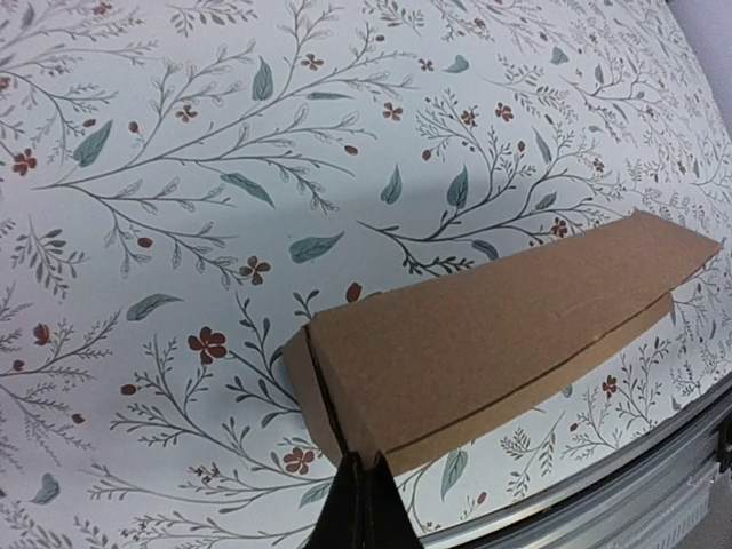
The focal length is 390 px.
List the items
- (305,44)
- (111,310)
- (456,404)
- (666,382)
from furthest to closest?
(666,382), (305,44), (111,310), (456,404)

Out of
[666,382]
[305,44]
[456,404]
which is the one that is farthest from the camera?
[666,382]

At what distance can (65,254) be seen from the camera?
171 mm

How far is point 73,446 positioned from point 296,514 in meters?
0.128

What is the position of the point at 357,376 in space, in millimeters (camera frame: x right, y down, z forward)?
(-1, 26, 90)

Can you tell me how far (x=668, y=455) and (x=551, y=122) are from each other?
33.4 cm

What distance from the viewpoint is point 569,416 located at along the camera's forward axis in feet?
0.786

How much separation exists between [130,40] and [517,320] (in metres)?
0.275

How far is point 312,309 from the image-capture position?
20.4 cm

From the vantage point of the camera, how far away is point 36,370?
0.512 feet

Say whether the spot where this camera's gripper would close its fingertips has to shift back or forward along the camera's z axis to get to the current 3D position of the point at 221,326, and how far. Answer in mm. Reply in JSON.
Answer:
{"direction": "forward", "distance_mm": 97}

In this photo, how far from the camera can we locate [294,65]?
0.225m

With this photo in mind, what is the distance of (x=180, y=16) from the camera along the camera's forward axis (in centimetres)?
20.9

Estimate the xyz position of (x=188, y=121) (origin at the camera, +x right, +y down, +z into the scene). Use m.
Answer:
(-0.102, -0.086, 0.201)

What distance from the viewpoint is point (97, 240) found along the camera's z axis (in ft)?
0.583

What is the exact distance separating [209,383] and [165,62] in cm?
19.6

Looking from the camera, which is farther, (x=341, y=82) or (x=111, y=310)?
(x=341, y=82)

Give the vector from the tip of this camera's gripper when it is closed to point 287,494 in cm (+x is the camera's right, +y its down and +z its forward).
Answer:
(-4.0, 6.9, 9.1)

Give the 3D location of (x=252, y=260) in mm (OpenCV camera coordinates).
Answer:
(-58, -4, 200)

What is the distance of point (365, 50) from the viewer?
0.242 meters

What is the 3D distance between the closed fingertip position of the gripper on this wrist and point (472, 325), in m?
0.049

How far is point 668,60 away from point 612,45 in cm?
17.2

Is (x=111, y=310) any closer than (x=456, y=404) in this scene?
No

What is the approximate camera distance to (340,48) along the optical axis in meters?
0.237

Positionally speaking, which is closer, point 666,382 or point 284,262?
point 284,262

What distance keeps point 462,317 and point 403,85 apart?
0.640 ft

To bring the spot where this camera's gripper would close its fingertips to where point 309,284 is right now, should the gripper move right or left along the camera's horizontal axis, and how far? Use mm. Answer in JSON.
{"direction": "left", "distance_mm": 28}
